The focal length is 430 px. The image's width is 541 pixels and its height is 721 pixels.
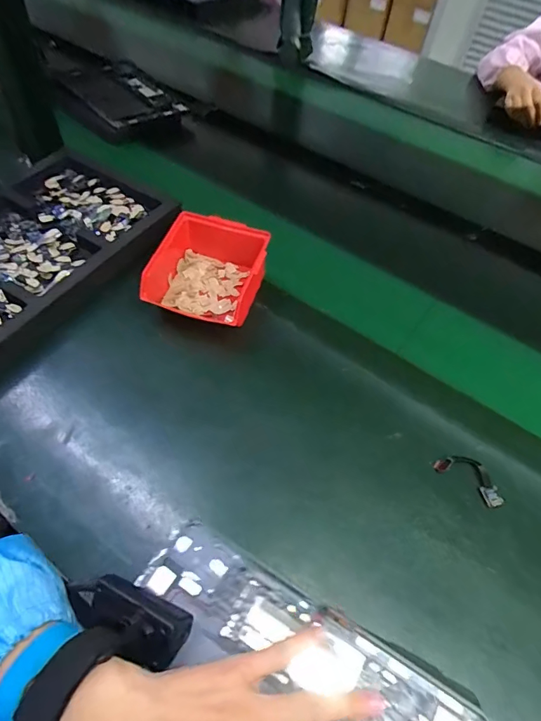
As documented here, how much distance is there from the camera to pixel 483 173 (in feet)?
3.659

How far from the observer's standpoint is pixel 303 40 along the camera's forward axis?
936 mm

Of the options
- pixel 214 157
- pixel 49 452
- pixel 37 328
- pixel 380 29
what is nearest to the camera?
pixel 49 452

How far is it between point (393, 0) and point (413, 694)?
264.7cm

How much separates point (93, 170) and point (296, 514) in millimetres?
609

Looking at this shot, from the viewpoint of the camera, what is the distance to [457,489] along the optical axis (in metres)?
0.433

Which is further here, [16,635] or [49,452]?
[49,452]

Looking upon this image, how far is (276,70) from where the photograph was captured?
107.3 cm

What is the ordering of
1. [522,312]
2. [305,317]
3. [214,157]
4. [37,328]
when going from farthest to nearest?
[214,157]
[522,312]
[305,317]
[37,328]

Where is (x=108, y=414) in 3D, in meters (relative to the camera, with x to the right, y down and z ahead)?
(-0.171, 0.057, 0.454)

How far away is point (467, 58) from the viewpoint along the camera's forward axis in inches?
82.89

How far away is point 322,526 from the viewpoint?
40.4cm

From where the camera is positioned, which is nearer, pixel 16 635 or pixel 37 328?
pixel 16 635

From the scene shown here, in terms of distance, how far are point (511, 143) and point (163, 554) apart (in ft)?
3.649

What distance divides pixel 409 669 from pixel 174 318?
395 mm

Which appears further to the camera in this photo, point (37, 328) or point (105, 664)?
point (37, 328)

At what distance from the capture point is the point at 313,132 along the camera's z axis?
109.3 centimetres

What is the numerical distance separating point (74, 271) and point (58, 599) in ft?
1.246

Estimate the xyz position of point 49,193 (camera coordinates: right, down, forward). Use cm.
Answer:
(-32.5, -24.7, 63.7)

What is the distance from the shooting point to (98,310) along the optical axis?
0.503 metres

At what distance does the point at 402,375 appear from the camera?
0.520 metres

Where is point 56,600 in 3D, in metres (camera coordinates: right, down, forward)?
(-0.145, 0.163, 0.292)

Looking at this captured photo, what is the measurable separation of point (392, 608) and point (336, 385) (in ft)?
0.728
